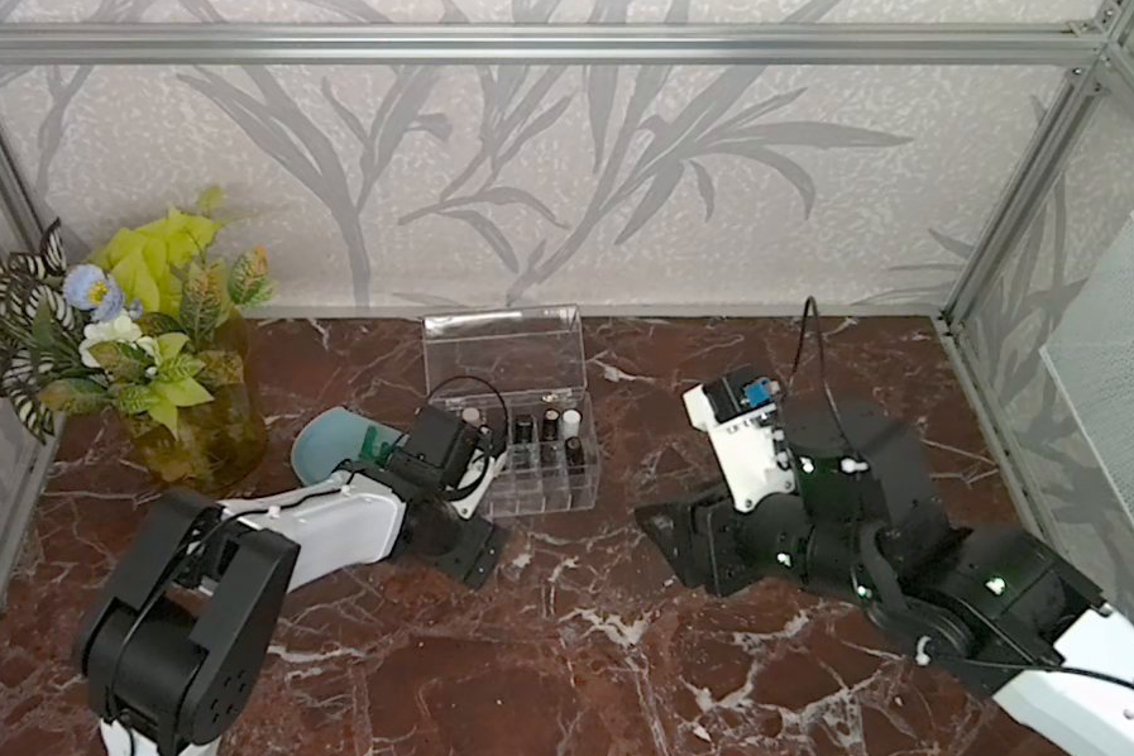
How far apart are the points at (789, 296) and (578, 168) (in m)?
0.369
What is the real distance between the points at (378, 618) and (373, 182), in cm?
51.3
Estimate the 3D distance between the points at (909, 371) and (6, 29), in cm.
110.8
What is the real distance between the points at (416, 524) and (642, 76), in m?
0.577
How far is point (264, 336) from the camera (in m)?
1.217
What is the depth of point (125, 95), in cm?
102.8
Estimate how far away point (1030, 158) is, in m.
1.077
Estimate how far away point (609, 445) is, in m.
1.100
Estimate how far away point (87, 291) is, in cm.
87.8
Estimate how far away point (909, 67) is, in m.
1.014
